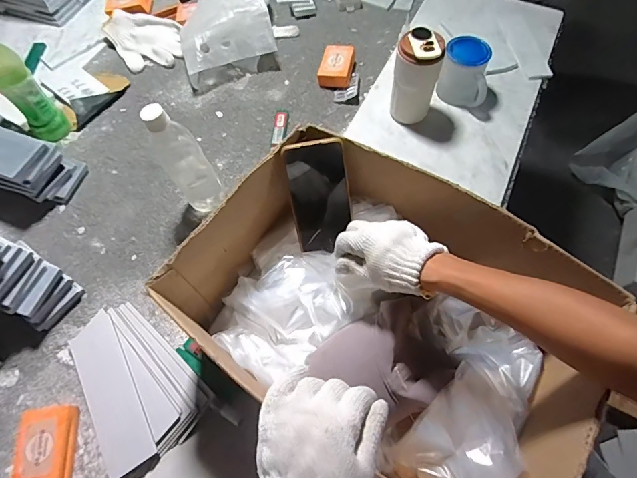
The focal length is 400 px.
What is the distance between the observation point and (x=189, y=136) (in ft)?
1.93

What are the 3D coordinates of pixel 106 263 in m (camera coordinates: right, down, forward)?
(-0.348, 0.040, 0.667)

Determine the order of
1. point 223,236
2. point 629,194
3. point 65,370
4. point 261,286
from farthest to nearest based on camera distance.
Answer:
point 629,194
point 65,370
point 261,286
point 223,236

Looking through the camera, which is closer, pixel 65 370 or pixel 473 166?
pixel 65 370

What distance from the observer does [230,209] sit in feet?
1.52

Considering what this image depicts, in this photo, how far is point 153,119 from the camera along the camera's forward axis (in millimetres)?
538

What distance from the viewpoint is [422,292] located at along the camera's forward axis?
42.0 cm

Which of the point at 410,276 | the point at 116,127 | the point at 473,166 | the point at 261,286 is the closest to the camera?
the point at 410,276

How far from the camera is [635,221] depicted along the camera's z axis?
1220 mm

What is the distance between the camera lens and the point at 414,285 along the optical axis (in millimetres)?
418

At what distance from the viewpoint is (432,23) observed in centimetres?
90.5

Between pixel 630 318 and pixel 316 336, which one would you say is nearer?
pixel 630 318

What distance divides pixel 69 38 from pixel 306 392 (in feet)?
3.25

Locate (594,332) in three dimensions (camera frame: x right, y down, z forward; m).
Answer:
(0.218, 0.074, 0.308)

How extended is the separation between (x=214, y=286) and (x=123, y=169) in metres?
0.36

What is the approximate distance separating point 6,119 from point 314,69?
1.999 ft

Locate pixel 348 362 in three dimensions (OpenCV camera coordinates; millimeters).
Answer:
(35, 144, 465)

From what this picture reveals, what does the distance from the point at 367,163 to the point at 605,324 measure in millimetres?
294

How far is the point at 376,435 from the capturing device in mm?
327

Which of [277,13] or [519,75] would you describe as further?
[277,13]

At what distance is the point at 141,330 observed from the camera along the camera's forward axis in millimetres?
590

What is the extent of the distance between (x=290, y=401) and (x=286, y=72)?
27.52 inches

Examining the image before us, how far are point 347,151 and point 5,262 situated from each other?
48.3 cm
